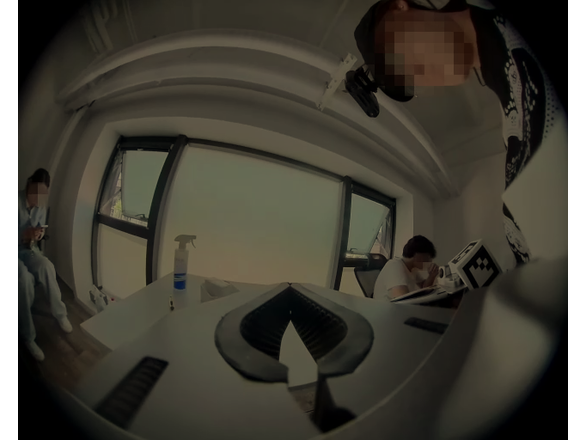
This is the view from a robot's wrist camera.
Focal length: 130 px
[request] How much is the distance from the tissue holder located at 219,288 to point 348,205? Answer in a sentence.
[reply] The straight-line distance between the tissue holder located at 219,288 and point 348,205 is 125.5 centimetres.
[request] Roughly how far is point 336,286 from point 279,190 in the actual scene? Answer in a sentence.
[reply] The segment joining point 336,286 and point 279,190 has a length of 104.6 centimetres.
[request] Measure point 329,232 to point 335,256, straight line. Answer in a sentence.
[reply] distance from point 329,232 to point 335,256 is roughly 24.4 centimetres
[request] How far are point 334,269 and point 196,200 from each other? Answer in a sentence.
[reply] Between point 334,269 and point 196,200, the distance is 138.2 centimetres.
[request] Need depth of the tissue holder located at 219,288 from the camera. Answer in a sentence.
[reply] The estimated depth of the tissue holder located at 219,288 from the camera is 39.4 centimetres.
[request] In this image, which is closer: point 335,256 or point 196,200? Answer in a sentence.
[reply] In the depth comparison of point 335,256 and point 196,200, the closer one is point 196,200.
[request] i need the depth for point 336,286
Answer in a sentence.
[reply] Measured from the camera, point 336,286 is 113.2 centimetres away.
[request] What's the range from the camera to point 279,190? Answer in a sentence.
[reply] The image puts point 279,190 at a depth of 112.3 centimetres.
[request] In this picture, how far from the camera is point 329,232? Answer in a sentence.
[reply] Looking through the camera, point 329,232 is about 123.5 centimetres away.
